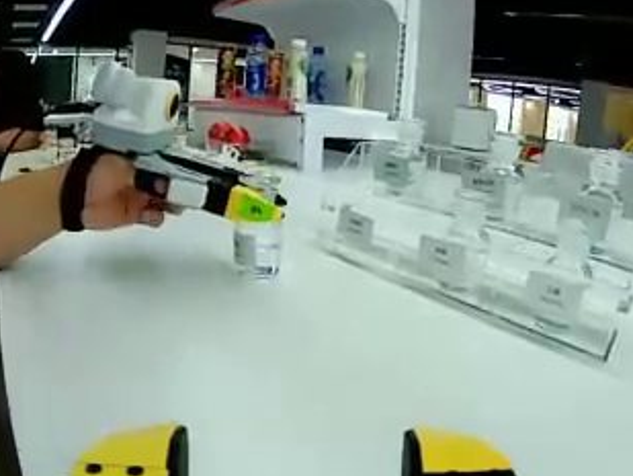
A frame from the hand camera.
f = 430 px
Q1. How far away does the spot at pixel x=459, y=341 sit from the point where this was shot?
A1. 12.2 inches

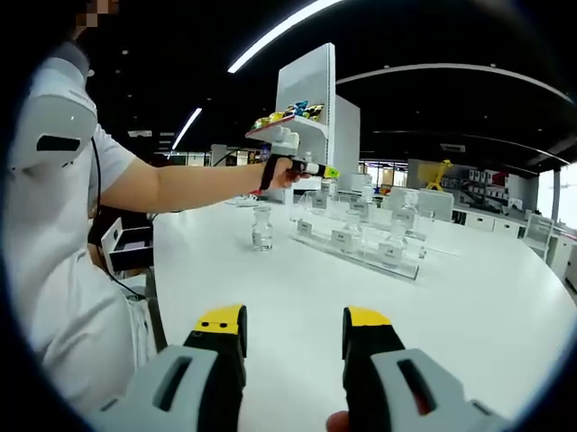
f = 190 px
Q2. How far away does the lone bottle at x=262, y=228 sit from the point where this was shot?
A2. 15.7 inches

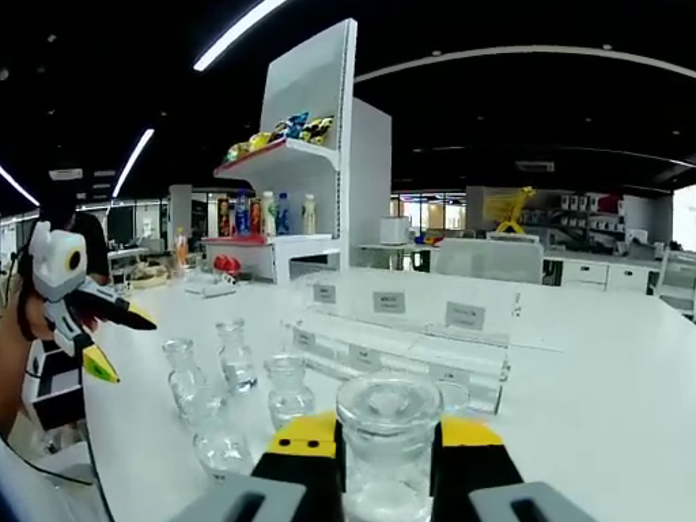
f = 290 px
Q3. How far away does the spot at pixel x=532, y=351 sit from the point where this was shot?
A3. 15.6 inches

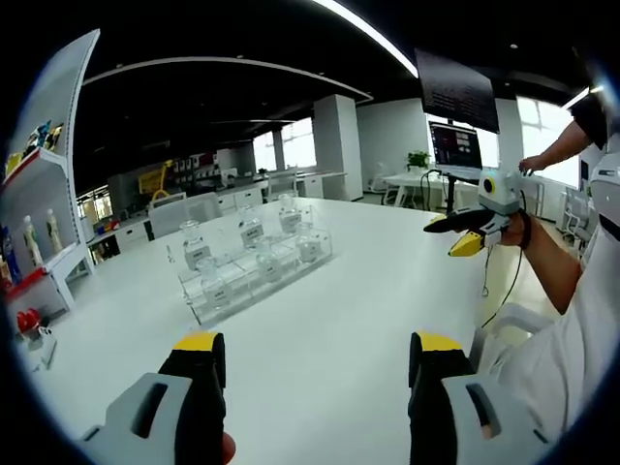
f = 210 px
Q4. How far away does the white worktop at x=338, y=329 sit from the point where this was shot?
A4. 10.6 inches

